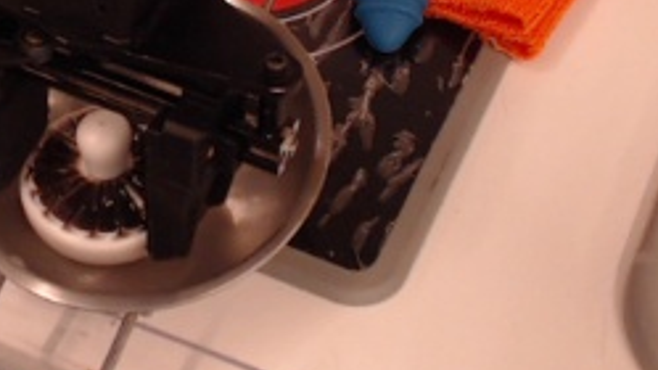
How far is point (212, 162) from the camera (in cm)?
36.9
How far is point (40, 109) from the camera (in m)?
0.422
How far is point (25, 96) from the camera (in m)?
0.410
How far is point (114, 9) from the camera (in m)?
0.351
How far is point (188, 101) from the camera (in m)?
0.367
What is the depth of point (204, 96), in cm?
36.5
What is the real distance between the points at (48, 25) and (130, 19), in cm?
2.1
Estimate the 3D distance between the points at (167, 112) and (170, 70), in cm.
1.7
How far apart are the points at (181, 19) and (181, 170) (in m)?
0.035
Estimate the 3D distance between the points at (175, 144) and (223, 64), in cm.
2.2
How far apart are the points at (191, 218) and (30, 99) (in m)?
0.060
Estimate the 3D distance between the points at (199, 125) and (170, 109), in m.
0.011
